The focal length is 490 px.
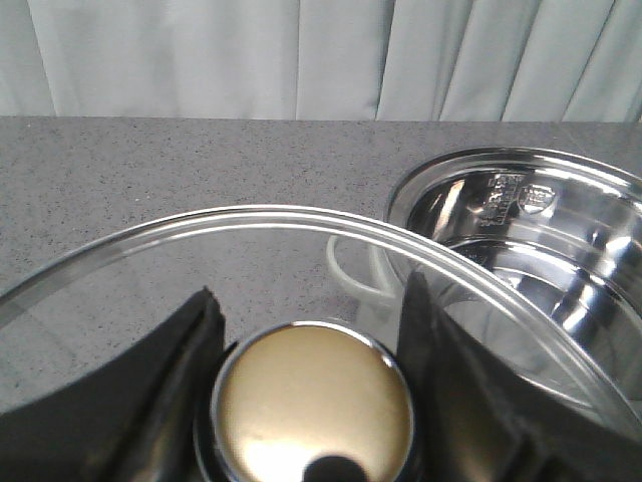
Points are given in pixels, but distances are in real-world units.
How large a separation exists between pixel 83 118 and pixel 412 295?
2.186 feet

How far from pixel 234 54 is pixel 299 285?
0.340 metres

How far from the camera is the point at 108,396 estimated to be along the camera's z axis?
0.074 m

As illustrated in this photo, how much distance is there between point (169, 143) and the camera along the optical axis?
0.639m

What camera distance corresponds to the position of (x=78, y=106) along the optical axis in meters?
0.663

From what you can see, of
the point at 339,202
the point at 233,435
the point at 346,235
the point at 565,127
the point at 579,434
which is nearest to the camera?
the point at 579,434

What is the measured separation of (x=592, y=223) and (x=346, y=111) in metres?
0.386

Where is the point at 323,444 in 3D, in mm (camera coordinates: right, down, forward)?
(0, 40, 89)

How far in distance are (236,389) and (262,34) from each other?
590 millimetres

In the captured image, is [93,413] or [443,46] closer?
[93,413]

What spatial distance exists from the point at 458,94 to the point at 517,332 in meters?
0.578

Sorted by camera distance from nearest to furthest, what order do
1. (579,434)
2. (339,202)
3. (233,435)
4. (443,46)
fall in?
(579,434), (233,435), (339,202), (443,46)

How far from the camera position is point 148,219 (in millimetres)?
522

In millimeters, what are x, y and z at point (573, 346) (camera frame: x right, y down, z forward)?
(83, 42, 164)

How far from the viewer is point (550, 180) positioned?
1.328 feet

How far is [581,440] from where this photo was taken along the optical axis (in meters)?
0.068

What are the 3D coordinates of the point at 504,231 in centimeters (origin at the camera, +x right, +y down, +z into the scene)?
(15.8, 1.1, 42.9)

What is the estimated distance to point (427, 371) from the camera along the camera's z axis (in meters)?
0.102

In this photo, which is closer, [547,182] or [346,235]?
[346,235]

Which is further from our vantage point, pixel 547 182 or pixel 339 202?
pixel 339 202

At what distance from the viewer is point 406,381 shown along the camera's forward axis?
0.103 meters

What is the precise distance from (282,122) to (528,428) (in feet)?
2.166

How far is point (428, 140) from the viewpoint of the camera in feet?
2.232
